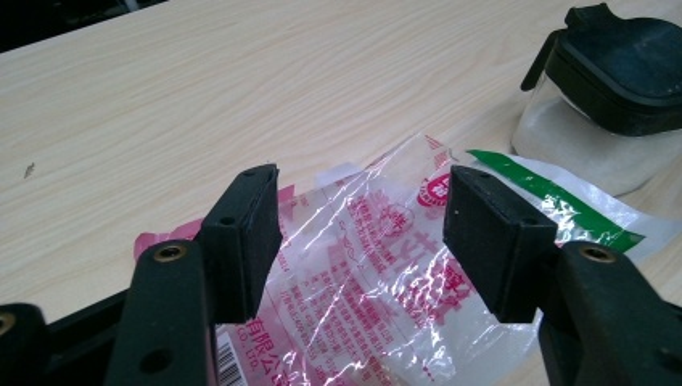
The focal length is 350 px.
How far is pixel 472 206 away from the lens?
0.090m

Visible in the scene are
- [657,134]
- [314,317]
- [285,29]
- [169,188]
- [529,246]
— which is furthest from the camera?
[285,29]

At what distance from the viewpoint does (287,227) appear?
0.171 meters

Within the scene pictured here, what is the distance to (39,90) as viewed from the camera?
13.12 inches

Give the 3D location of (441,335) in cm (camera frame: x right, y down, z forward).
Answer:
(4.0, 5.6, 13.7)

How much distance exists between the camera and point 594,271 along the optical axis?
6.4 centimetres

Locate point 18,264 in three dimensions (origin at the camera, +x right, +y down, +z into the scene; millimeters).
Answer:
(-204, 45, 220)

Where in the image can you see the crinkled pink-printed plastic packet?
(378, 266)

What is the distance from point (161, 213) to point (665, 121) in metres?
0.294

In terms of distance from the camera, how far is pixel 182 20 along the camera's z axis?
1.345 feet

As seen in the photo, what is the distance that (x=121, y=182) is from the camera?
10.18 inches

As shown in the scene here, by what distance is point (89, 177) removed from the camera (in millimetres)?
263

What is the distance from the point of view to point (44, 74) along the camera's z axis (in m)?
0.350

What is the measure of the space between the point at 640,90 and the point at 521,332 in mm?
134

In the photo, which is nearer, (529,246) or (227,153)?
(529,246)

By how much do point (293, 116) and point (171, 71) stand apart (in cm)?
14.7

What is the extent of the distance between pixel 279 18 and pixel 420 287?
1.198 ft

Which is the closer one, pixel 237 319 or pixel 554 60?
pixel 237 319
